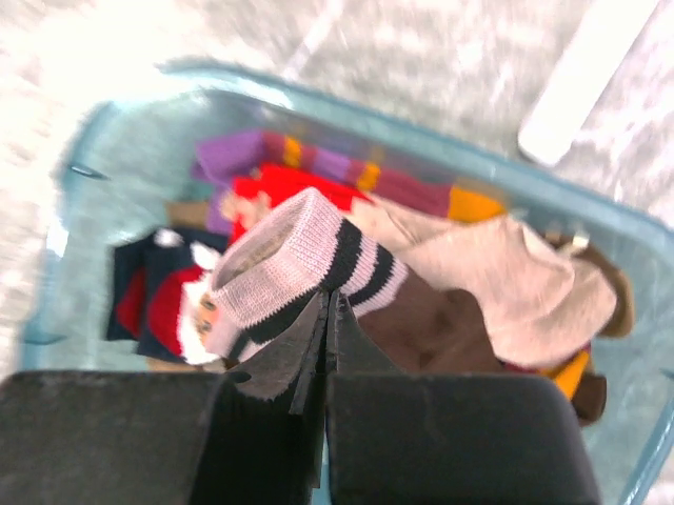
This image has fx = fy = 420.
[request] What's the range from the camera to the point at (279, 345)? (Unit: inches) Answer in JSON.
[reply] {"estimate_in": 3.7}
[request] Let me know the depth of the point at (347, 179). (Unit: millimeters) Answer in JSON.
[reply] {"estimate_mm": 264}
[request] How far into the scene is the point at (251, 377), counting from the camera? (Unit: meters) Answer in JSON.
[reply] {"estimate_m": 0.073}
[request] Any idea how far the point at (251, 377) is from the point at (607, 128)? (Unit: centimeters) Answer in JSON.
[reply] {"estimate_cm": 31.2}
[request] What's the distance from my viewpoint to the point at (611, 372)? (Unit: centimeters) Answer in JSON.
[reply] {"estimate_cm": 31.1}
